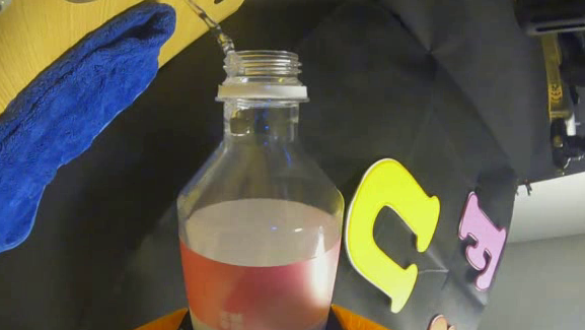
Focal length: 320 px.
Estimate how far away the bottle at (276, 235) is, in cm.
10.1
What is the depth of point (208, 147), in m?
0.549
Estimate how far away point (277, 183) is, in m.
0.096
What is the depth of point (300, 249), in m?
0.093
